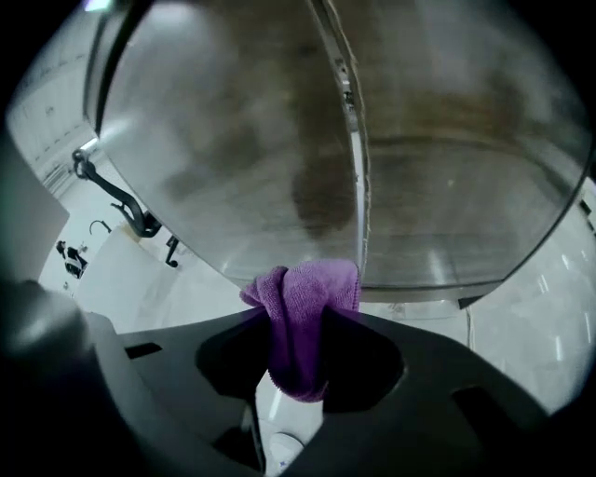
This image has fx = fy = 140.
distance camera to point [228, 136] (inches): 3.8
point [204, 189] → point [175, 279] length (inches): 43.4
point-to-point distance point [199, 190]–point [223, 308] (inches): 24.4
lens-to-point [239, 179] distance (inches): 5.1
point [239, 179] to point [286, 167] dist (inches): 2.0
